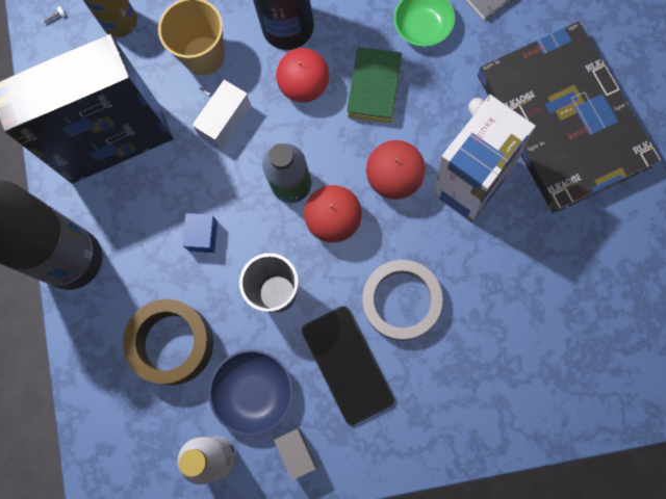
### The spot at pixel (353, 231) is how far from the box at (481, 158)? Measure in inches.
8.2

### Does the camera see the spot at pixel (10, 153) from a shorter distance than the box at (481, 158)? (yes/no)
no

### I'd like the distance from the camera to the block at (200, 233). Measure in inches.
43.8

